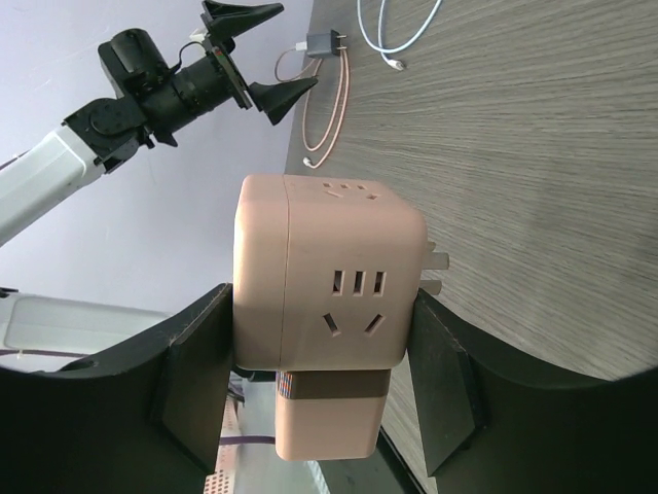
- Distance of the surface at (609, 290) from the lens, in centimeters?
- 17.9 centimeters
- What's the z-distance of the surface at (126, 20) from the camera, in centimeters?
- 62.1 centimeters
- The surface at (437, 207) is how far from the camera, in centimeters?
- 30.1 centimeters
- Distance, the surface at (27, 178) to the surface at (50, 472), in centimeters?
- 47.7 centimeters
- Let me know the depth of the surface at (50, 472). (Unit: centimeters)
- 5.3 centimeters
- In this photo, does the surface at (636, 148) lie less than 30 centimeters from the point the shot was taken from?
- yes
